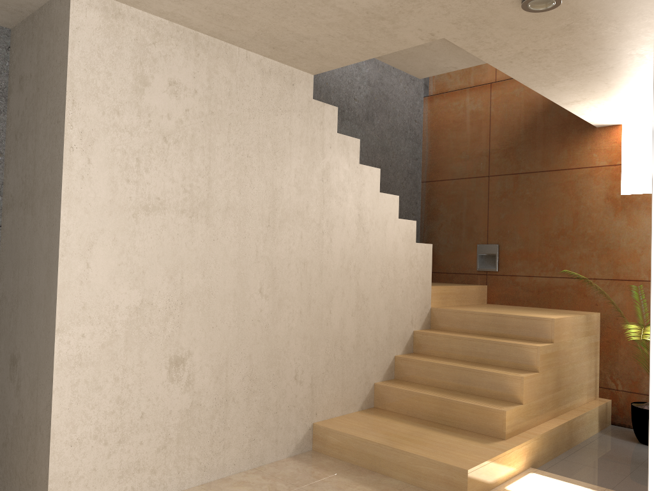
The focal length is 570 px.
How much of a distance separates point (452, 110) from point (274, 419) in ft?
12.5

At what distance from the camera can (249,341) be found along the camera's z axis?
3.39 meters

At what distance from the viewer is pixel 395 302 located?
4.46m

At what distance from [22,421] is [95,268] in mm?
861

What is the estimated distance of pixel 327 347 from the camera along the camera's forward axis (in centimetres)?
388

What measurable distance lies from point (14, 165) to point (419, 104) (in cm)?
422

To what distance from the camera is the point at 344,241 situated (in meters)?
4.01

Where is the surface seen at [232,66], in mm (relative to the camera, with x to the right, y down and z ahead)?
(-548, -1039, 3295)

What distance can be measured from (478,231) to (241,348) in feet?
10.3

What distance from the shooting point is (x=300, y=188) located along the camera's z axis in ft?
12.1

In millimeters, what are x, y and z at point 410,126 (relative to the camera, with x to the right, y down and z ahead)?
(882, -1253, 5991)

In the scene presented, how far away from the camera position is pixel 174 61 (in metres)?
3.01

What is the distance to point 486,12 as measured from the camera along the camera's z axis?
9.11 feet

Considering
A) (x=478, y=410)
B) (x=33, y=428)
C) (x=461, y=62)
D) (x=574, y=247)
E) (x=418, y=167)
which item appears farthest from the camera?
(x=418, y=167)

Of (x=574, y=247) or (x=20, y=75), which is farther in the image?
(x=574, y=247)

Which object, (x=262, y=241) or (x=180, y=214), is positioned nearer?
(x=180, y=214)

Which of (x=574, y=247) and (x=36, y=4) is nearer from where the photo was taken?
(x=36, y=4)

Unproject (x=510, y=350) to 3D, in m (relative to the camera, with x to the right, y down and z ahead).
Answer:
(1.32, 0.75, 4.07)

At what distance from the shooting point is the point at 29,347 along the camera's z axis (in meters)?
2.77

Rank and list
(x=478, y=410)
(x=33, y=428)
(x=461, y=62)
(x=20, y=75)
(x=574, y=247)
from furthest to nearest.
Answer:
(x=574, y=247) → (x=461, y=62) → (x=478, y=410) → (x=20, y=75) → (x=33, y=428)

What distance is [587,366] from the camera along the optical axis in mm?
4606

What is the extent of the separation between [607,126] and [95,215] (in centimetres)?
422

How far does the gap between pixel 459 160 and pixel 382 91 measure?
1066 mm
